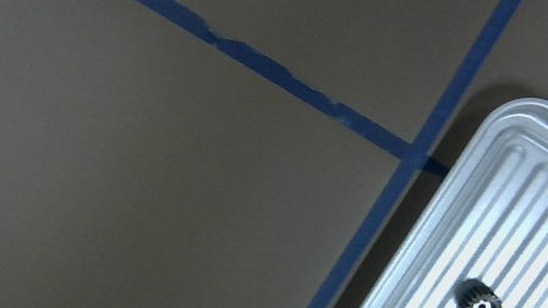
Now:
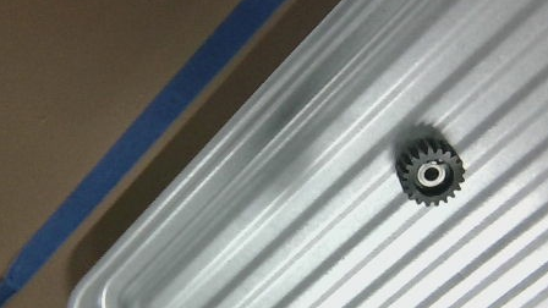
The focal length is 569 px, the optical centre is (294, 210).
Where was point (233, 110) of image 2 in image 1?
[355, 297]
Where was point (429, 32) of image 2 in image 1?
[459, 230]
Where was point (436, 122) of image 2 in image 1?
[476, 277]
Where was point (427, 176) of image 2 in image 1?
out of view
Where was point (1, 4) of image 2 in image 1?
[216, 272]
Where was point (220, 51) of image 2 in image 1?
[343, 268]
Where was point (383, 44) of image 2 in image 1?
[434, 243]
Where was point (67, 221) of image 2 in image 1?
out of view
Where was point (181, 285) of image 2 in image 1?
out of view
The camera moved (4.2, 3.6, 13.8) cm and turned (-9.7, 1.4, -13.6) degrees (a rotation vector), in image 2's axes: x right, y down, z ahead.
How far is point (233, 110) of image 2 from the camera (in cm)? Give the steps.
In image 1: (355, 297)
Lens distortion: small
With the camera's turn undone = (355, 297) rotated by (9.7, -1.4, 13.6) degrees = (330, 211)
Shift in y = 211 − 110 = 101 px
Pixels from centre = 211 − 210 = 1 px
Depth = (focal length × move down − pixels from centre × move ahead) / shift = (569 × 3.6 − 1 × 13.8) / 101 = (2048.4 − 13.8) / 101 = 2034.6 / 101 = 20.1 cm
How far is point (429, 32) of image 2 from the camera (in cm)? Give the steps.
In image 1: (459, 230)
Lens distortion: small
With the camera's turn undone = (459, 230) rotated by (9.7, -1.4, 13.6) degrees = (447, 171)
Shift in y = 171 − 32 = 139 px
Pixels from centre = 171 − 210 = -39 px
Depth = (focal length × move down − pixels from centre × move ahead) / shift = (569 × 3.6 − (-39) × 13.8) / 139 = (2048.4 − (-538.2)) / 139 = 2586.6 / 139 = 18.6 cm
